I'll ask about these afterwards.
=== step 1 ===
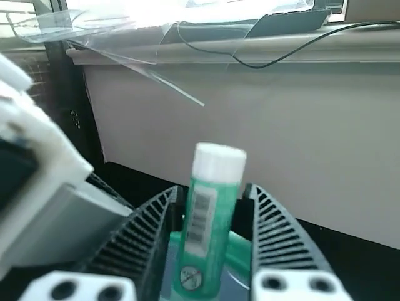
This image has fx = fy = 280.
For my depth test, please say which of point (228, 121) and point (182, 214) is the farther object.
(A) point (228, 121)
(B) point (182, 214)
A
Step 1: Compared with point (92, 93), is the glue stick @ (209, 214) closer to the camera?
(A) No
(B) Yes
B
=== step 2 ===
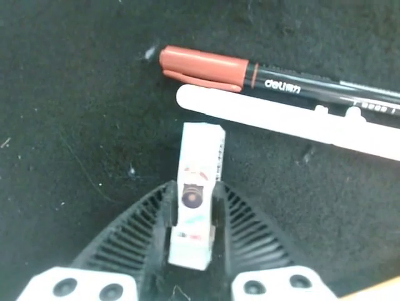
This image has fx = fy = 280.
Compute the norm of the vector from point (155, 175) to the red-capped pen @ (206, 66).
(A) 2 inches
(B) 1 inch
A
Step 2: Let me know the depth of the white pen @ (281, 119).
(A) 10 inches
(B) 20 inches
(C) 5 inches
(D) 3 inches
C
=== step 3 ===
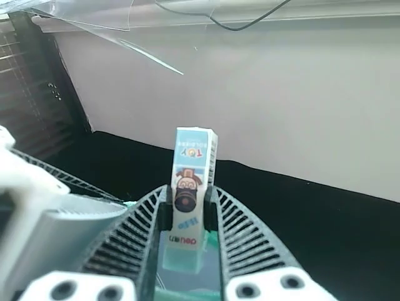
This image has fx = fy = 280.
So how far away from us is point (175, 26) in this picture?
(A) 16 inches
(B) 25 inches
A
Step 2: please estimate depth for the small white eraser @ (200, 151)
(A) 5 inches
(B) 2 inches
A
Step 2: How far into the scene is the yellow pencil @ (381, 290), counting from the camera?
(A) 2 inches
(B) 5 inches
B
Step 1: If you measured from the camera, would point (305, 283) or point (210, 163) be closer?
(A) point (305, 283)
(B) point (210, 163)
A
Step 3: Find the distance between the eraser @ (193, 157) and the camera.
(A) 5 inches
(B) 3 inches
A
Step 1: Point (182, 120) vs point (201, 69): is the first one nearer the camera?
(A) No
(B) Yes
A
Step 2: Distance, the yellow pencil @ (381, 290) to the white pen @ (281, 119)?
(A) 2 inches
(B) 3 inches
B
